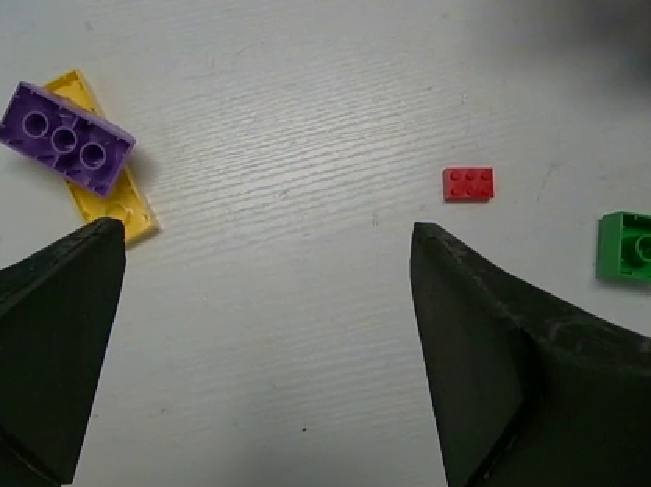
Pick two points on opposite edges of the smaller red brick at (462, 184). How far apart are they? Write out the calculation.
Physical span ≈ 2.7 cm
Edge pixels: (442, 184), (494, 184)
Span in pixels = 494 − 442 = 52 px
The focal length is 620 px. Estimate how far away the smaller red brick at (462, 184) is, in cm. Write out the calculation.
Distance = focal length × physical span / span in pixels = 620 × 2.7 / 52 = 32.2 cm
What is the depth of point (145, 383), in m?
0.305
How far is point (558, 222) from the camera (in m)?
0.320
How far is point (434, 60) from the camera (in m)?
0.338
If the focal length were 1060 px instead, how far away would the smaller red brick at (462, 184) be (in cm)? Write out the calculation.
Distance = focal length × physical span / span in pixels = 1060 × 2.7 / 52 = 55.0 cm
